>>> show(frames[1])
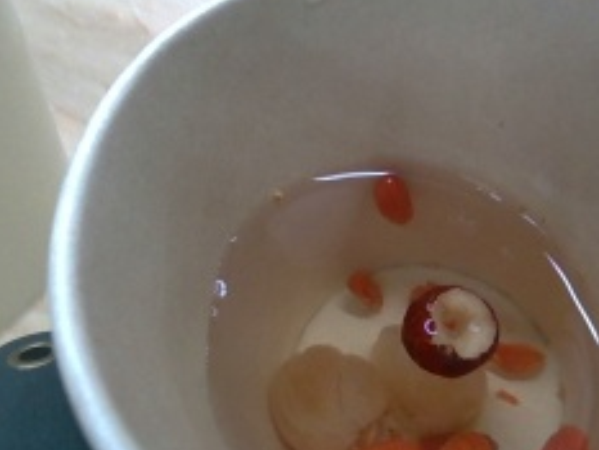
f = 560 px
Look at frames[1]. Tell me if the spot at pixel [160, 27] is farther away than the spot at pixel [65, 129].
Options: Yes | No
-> Yes
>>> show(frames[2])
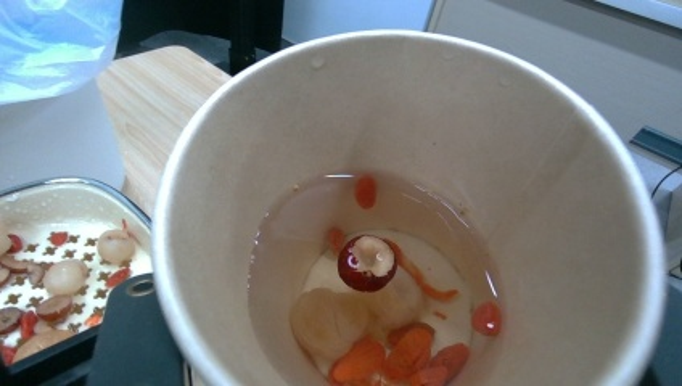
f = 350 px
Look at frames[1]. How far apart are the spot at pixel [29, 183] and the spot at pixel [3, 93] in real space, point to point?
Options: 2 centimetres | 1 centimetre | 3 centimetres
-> 3 centimetres
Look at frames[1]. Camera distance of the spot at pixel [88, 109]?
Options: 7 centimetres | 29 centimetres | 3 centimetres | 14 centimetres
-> 29 centimetres
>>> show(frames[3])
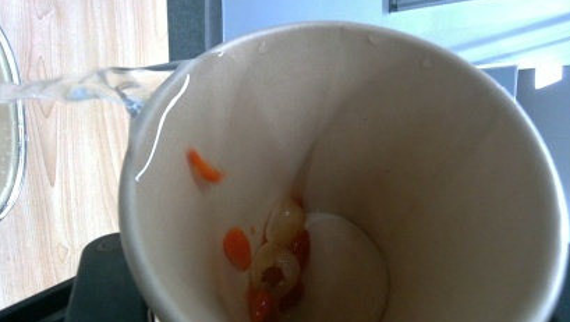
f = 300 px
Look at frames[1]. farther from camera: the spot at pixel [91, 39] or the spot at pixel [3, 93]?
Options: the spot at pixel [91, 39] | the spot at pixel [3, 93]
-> the spot at pixel [91, 39]
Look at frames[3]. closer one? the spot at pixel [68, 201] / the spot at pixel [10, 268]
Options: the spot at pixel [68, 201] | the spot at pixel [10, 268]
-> the spot at pixel [10, 268]
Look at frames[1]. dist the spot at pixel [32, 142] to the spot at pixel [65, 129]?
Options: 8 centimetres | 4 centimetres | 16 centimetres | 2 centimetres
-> 8 centimetres
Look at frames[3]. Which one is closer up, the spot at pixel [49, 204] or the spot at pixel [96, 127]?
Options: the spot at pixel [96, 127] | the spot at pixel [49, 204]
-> the spot at pixel [49, 204]
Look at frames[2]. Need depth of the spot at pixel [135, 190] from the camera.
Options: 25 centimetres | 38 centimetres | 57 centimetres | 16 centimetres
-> 38 centimetres
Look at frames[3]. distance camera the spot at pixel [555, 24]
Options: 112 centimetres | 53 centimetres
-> 112 centimetres
